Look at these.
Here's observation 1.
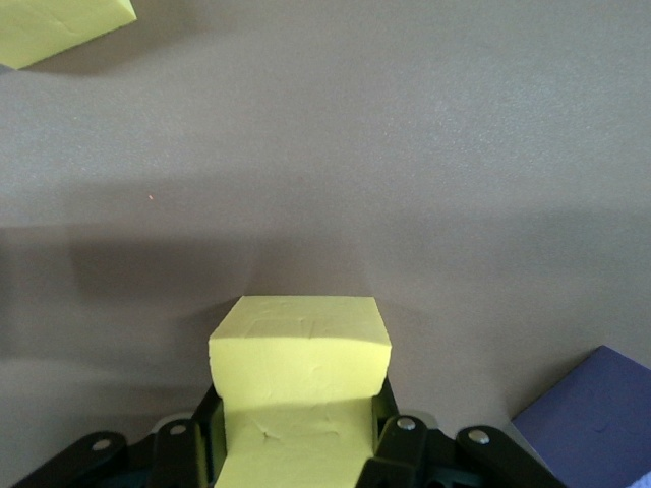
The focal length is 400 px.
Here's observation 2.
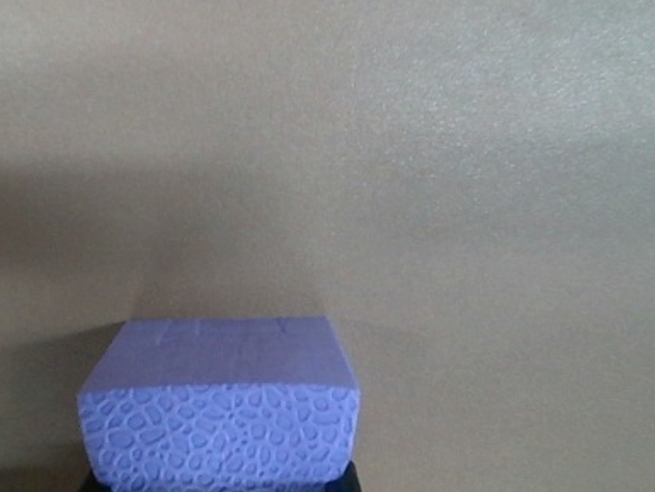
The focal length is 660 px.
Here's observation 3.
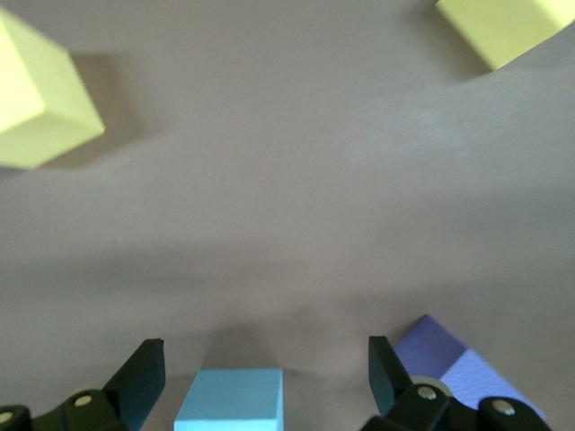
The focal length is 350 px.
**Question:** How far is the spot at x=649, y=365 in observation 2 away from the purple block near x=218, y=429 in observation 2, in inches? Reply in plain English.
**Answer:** Straight-line distance, the spot at x=649, y=365 in observation 2 to the purple block near x=218, y=429 in observation 2: 5.5 inches.

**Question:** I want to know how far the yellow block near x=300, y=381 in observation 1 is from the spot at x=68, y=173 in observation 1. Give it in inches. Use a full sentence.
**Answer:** The yellow block near x=300, y=381 in observation 1 and the spot at x=68, y=173 in observation 1 are 5.8 inches apart.

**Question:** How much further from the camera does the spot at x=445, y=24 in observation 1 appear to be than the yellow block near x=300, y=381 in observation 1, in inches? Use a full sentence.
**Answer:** Relative to the camera, the spot at x=445, y=24 in observation 1 is deeper than the yellow block near x=300, y=381 in observation 1 by 1.8 inches.

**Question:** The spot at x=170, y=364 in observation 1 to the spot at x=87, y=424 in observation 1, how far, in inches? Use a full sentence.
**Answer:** Measured in 3D, the distance from the spot at x=170, y=364 in observation 1 to the spot at x=87, y=424 in observation 1 is 2.1 inches.

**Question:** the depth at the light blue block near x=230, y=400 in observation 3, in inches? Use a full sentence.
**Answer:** The camera's distance to the light blue block near x=230, y=400 in observation 3 comes out to 8.4 inches.

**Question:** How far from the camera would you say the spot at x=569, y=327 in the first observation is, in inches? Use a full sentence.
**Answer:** The spot at x=569, y=327 in the first observation lies at roughly 7.5 inches from the camera.

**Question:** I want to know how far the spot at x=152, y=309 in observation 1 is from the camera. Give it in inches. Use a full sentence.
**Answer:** The depth of the spot at x=152, y=309 in observation 1 is 7.4 inches.

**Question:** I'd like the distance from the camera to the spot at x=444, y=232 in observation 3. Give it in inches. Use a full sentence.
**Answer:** Looking through the camera, the spot at x=444, y=232 in observation 3 is about 9.8 inches away.

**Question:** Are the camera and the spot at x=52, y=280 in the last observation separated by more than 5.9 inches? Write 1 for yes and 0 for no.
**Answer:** 1

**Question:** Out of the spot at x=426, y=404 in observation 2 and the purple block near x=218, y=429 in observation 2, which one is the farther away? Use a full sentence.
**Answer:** In terms of distance to the camera, between the spot at x=426, y=404 in observation 2 and the purple block near x=218, y=429 in observation 2 the larger belongs to the spot at x=426, y=404 in observation 2.

